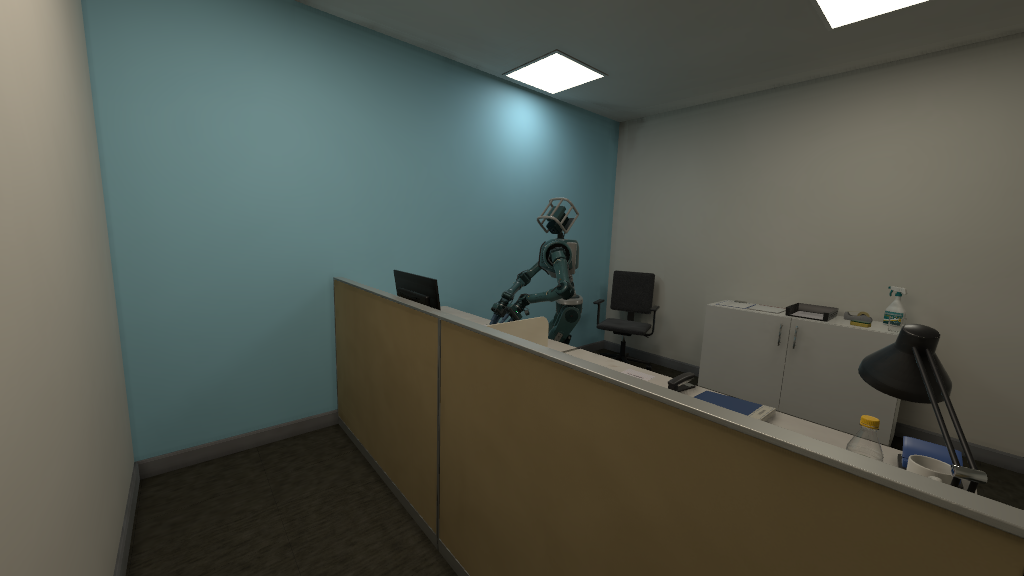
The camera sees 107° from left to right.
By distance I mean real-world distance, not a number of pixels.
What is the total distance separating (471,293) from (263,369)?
1549 mm

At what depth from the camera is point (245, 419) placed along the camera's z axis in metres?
2.272

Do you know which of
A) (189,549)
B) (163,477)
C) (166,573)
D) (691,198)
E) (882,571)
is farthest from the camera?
(691,198)

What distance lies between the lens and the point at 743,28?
2283 mm

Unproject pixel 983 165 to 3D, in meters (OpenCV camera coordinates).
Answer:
(2.916, -0.758, 2.358)

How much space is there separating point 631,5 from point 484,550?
8.851 ft

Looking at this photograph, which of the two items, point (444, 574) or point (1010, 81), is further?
point (1010, 81)

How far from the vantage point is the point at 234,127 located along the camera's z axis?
206.0 centimetres

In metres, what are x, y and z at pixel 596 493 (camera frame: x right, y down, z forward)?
(0.209, 0.509, 0.945)

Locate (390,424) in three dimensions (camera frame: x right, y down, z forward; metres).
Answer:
(-0.612, 0.688, 1.921)

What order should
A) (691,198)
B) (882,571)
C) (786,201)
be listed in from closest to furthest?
(882,571) → (786,201) → (691,198)

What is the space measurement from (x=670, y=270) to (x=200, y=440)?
3956 mm

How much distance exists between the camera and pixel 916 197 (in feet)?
8.467

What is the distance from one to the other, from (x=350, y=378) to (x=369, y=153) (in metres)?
1.467

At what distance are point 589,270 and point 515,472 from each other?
326.6 cm

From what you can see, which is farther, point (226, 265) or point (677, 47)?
point (677, 47)

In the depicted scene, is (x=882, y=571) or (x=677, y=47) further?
(x=677, y=47)

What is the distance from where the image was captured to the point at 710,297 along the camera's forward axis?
11.934 ft

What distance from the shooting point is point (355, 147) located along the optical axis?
2.475 metres

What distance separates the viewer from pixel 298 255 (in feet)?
7.683

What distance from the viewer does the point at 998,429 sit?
2.383 meters

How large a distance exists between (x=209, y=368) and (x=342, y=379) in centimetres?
70.0

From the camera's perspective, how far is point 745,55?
2615 mm
